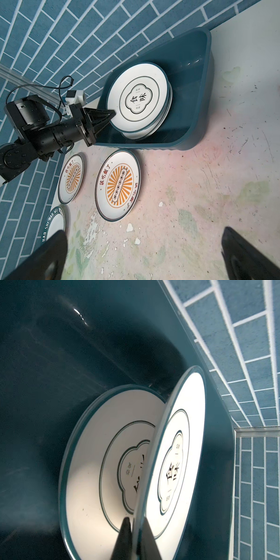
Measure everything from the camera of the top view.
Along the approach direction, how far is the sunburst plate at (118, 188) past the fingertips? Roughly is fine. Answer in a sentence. I'd say 278 millimetres.
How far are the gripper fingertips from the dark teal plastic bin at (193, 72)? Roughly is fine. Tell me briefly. Around 385 millimetres to the dark teal plastic bin at (193, 72).
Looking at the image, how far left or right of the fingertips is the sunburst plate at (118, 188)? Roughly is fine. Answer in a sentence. That's 58 millimetres left.
